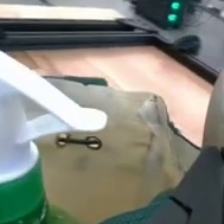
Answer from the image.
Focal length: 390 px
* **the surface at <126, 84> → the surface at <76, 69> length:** 0.071 metres
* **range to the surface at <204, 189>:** 0.077 metres
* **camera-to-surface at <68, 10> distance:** 0.774 metres
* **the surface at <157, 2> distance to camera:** 3.614 metres
